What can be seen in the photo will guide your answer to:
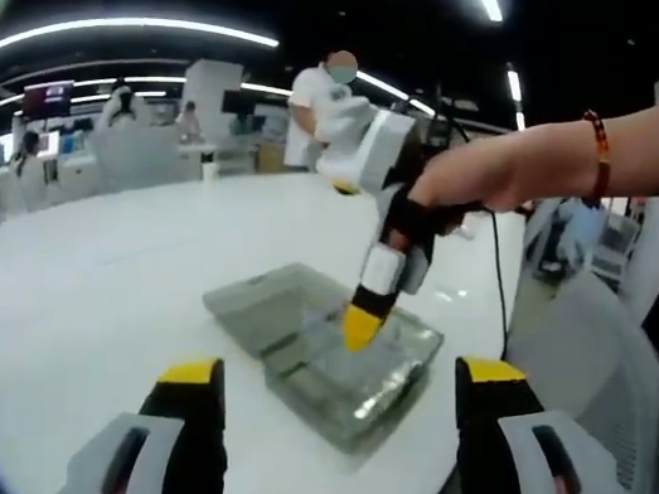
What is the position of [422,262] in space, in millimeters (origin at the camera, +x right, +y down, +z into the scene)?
(65, 11, 178)

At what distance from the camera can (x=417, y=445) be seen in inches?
7.20

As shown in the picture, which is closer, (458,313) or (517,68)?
(458,313)

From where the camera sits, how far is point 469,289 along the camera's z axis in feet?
1.518

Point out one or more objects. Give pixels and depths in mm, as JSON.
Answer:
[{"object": "box", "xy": [338, 362], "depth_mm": 278}]

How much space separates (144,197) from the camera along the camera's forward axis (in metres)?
0.763

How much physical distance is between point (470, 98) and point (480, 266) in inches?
209.13

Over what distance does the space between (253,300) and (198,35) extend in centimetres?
490.6

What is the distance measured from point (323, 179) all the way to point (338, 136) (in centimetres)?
120.4

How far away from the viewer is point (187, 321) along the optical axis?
0.295 metres

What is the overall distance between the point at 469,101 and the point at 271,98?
3845 mm

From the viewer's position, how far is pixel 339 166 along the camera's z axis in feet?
0.629

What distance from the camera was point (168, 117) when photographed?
148.04 inches

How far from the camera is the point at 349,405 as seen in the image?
0.225 metres

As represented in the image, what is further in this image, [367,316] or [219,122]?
[219,122]

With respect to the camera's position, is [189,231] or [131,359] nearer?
[131,359]

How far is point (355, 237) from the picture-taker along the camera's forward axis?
0.636 metres

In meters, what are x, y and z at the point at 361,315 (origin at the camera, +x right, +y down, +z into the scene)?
(0.022, 0.049, 0.185)
